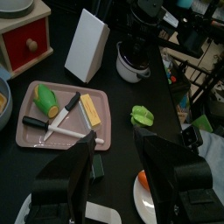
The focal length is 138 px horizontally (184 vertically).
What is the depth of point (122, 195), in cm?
32.8
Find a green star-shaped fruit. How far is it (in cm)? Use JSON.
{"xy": [143, 115], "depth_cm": 41.5}
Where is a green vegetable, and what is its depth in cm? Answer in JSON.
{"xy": [47, 100], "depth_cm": 34.2}
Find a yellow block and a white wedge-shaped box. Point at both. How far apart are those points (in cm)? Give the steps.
Yellow block: pixel (89, 109), depth ≈ 37.6 cm
White wedge-shaped box: pixel (86, 44), depth ≈ 40.5 cm
Gap in the image plane ≈ 14.7 cm
Depth gap = 40.5 − 37.6 = 2.9 cm
Total distance = √(gap in the image plane² + depth gap²) = √(14.7² + 2.9²) = 15.0 cm
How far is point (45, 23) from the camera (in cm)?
40.0
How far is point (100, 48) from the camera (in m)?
0.42
